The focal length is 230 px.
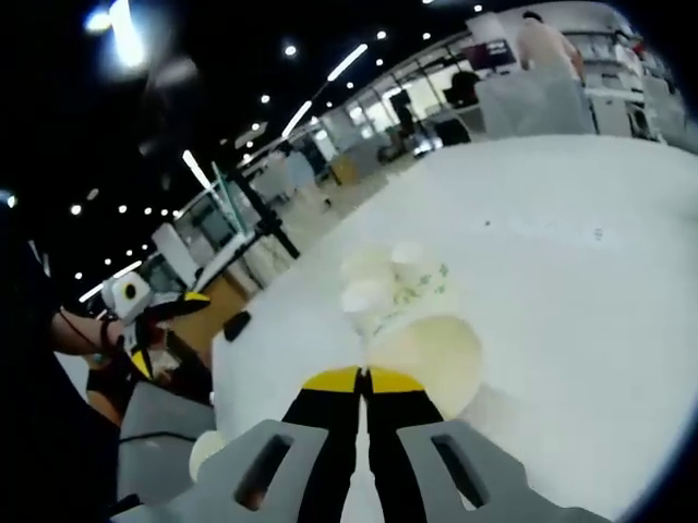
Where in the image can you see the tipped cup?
[431,354]

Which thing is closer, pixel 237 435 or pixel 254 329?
pixel 237 435

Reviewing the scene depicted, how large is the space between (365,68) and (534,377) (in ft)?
19.754

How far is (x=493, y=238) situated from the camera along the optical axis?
12.64 inches

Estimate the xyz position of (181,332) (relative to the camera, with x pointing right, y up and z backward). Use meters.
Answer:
(-1.591, -0.599, -1.538)

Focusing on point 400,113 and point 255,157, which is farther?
point 255,157

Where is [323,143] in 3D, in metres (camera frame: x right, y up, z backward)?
(-0.910, 2.974, -5.030)

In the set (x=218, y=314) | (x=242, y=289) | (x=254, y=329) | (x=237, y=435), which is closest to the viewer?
(x=237, y=435)

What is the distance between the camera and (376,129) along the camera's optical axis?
4781 millimetres

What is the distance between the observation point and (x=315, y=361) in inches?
12.38

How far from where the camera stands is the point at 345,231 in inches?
26.53

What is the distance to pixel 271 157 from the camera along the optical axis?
15.780ft

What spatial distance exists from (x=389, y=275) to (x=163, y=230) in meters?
6.325

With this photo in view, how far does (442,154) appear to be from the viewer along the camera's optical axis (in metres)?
0.879

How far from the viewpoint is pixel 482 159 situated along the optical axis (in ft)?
1.996

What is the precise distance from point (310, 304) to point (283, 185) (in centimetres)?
539.3

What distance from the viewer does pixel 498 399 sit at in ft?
0.501

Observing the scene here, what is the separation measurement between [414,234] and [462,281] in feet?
0.602
